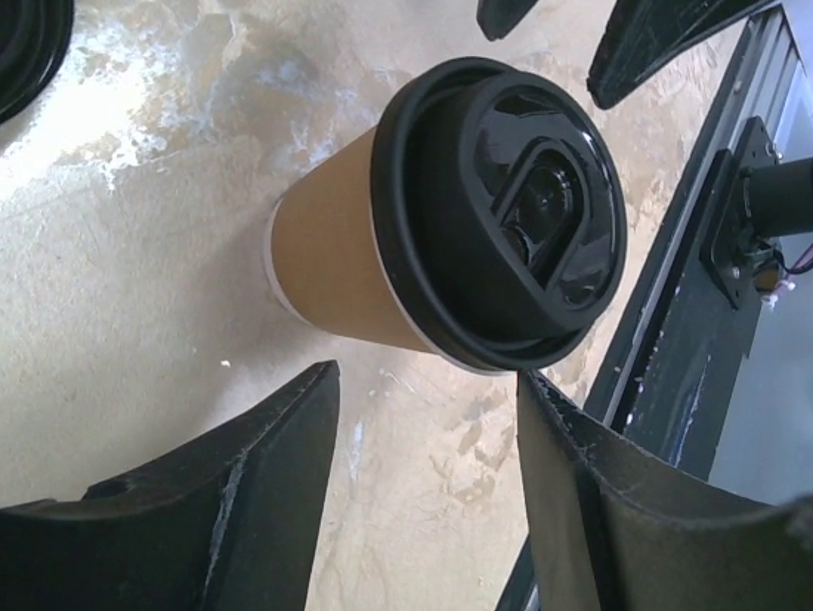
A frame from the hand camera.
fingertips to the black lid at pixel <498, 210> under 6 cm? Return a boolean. True
